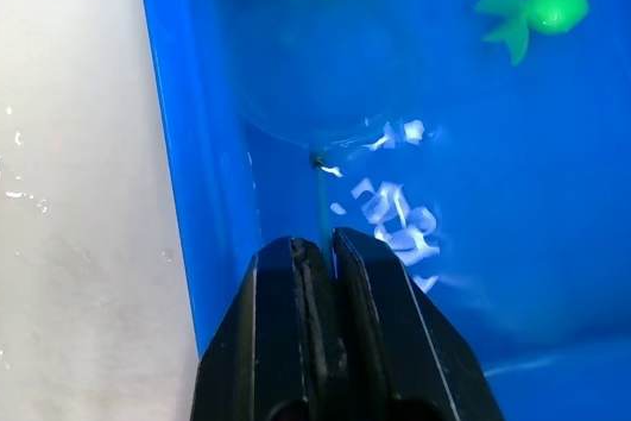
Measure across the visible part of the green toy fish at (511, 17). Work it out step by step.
Physical span: about 3.0 cm
Opposite edges: (476, 8), (564, 31)
Span in pixels = sqrt((564 - 476)^2 + (31 - 8)^2) = 91 px
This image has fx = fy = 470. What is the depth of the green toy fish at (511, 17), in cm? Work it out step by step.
Distance from the camera = focal length * physical span / span in pixels = 470 * 3.0 / 91 = 15.5 cm
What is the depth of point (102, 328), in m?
0.155
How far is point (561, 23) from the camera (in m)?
0.151
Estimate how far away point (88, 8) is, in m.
0.173
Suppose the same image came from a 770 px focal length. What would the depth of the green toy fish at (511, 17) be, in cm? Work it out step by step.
Distance from the camera = focal length * physical span / span in pixels = 770 * 3.0 / 91 = 25.4 cm
